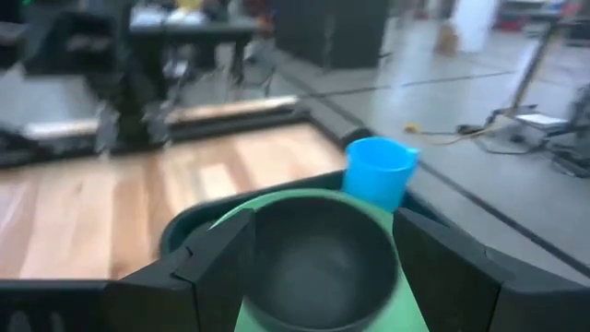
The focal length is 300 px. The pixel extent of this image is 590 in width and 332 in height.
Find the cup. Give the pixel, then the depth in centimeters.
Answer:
[380,171], 37.2 centimeters

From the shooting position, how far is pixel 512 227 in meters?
1.731

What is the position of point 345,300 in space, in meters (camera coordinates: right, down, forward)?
(0.043, 0.118, 0.266)

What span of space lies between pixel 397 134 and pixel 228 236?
2802 mm

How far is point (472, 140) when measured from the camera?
268.0cm

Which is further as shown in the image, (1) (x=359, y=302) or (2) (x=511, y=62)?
(2) (x=511, y=62)

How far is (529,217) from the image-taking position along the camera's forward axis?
181.6 cm

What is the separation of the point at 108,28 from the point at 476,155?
2727 mm

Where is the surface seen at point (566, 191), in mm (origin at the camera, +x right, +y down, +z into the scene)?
(1889, 169, 2071)

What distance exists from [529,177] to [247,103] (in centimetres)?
236.9

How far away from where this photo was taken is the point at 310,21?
4.044m

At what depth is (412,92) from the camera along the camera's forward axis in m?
3.670

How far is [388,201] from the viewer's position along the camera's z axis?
15.83 inches

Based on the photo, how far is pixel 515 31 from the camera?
16.884 ft

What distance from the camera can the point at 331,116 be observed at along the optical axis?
116.39 inches

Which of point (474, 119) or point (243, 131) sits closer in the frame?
point (243, 131)

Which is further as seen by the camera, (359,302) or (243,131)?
(243,131)

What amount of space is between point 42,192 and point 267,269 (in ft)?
1.281

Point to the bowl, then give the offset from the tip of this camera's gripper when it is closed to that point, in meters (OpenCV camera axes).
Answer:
(318,249), offset (0.013, 0.069, 0.208)
